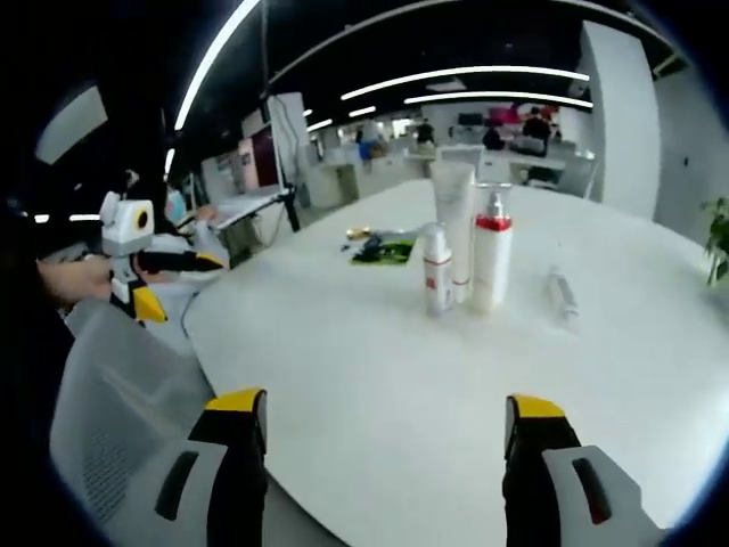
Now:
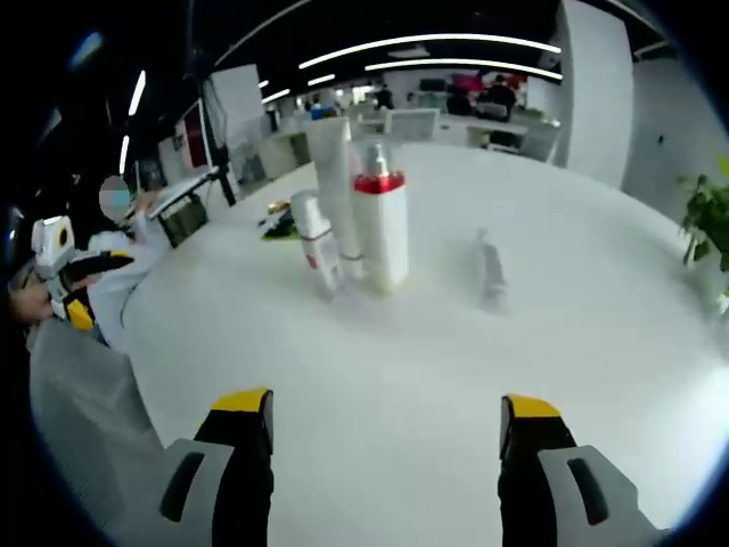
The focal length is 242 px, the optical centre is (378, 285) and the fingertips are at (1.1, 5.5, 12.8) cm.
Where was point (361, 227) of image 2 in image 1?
[475, 257]
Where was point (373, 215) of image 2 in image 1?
[489, 248]
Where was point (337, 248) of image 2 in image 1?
[452, 274]
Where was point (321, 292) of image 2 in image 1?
[432, 311]
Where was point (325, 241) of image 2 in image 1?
[446, 266]
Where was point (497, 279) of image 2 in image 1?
[569, 304]
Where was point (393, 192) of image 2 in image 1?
[506, 230]
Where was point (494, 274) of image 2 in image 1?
[567, 300]
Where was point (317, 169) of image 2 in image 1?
[436, 206]
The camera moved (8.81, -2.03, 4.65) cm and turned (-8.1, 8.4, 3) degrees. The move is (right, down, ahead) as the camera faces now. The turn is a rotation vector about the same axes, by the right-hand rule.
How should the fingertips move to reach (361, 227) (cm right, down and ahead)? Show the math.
In image 1: (475, 257)
Lens distortion: too large to triangulate
Estimated depth ≈ 22.5 cm
Right of the camera ≈ -1.6 cm
Down from the camera ≈ -5.6 cm
From the fingertips = (right, down, depth) − fingertips = (-1.6, -5.6, 22.5) − (1.1, 5.5, 12.8) = (-2.7, -11.1, 9.7) cm
Between the fingers? no
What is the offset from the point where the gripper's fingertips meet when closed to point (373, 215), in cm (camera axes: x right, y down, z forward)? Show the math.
In image 1: (489, 248)
Lens distortion: too large to triangulate
Estimated depth ≈ 20.5 cm
Right of the camera ≈ -0.5 cm
Down from the camera ≈ -6.1 cm
From the fingertips = (right, down, depth) − fingertips = (-0.5, -6.1, 20.5) − (1.1, 5.5, 12.8) = (-1.6, -11.6, 7.7) cm
Between the fingers? no
